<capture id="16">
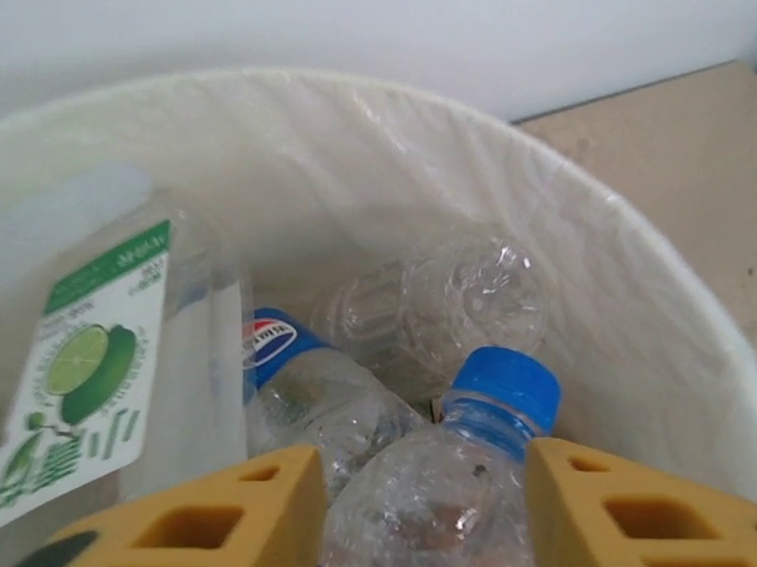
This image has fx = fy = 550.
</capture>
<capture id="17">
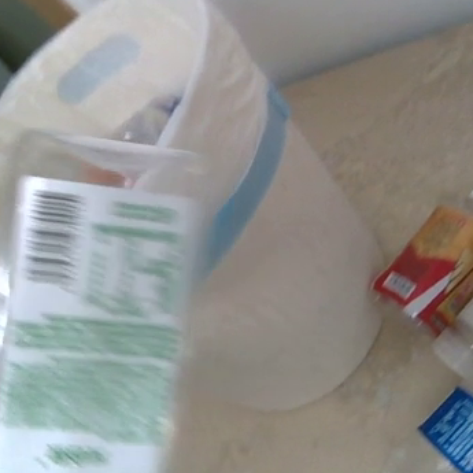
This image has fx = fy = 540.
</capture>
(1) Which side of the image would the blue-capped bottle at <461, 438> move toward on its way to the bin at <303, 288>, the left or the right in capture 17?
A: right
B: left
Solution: B
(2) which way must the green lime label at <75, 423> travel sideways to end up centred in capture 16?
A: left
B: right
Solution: B
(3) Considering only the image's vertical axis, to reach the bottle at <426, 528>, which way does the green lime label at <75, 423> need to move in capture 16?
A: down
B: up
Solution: A
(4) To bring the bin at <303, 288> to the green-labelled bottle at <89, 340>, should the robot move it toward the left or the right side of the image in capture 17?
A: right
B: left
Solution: B
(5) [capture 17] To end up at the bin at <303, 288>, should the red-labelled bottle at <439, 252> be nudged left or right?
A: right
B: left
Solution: B
